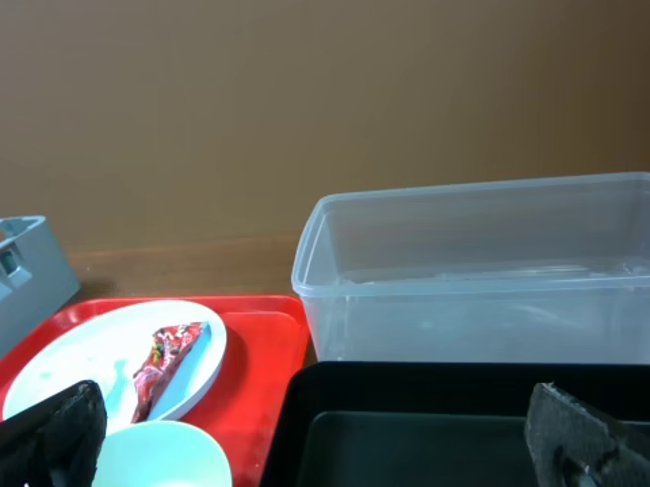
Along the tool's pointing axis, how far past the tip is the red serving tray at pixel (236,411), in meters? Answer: 0.184 m
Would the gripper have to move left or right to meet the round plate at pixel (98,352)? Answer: left
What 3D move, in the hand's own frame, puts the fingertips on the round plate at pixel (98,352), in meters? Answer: left: 0.213 m / down: 0.202 m / forward: 0.268 m
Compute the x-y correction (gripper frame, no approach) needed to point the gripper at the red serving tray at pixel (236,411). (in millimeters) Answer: left: 63 mm / down: 192 mm
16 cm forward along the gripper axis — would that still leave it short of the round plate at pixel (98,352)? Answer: yes
